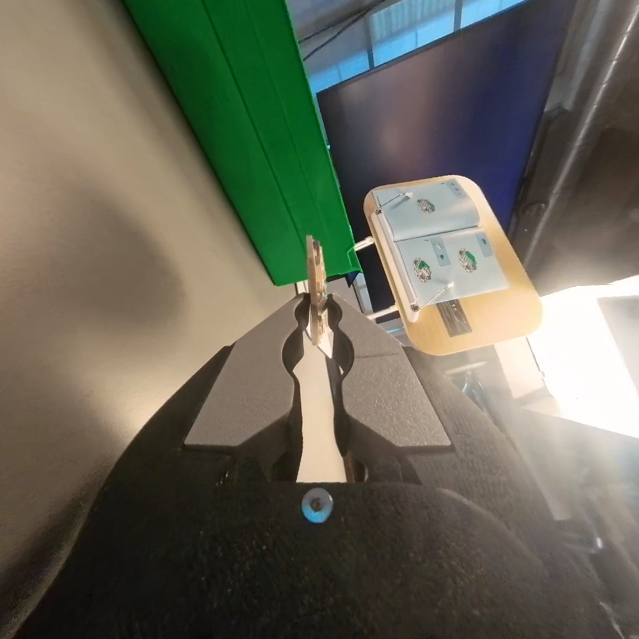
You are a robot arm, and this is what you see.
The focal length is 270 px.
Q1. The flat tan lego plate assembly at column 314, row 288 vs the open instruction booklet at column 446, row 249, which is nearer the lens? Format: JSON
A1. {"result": "flat tan lego plate assembly"}

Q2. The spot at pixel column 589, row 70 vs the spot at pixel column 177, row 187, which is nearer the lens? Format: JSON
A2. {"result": "spot at pixel column 177, row 187"}

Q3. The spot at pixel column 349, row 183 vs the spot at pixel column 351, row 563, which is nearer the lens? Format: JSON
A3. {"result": "spot at pixel column 351, row 563"}

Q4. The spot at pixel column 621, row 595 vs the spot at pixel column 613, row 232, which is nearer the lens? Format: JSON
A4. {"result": "spot at pixel column 613, row 232"}

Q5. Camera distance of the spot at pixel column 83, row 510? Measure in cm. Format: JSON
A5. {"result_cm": 7.8}

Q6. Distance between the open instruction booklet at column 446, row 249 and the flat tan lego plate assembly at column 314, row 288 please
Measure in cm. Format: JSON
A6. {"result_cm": 42.0}

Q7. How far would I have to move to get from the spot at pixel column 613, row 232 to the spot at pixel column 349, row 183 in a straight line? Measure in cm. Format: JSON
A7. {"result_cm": 283.4}

